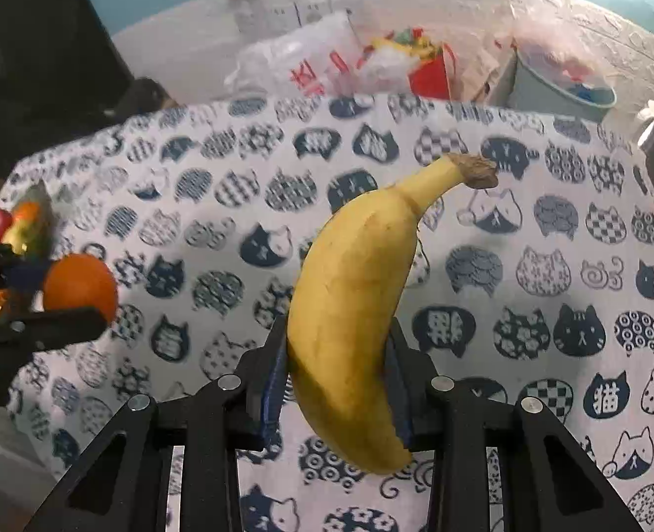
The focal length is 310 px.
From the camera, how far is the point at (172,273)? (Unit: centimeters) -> 22.2
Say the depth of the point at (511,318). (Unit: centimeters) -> 16.6
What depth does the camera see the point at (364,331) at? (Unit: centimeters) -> 9.6
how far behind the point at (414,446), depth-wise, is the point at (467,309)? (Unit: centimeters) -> 11.0
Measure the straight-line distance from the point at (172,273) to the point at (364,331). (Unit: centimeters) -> 18.5
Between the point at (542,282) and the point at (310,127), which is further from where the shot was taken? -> point at (310,127)
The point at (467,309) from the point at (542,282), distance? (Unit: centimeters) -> 5.9
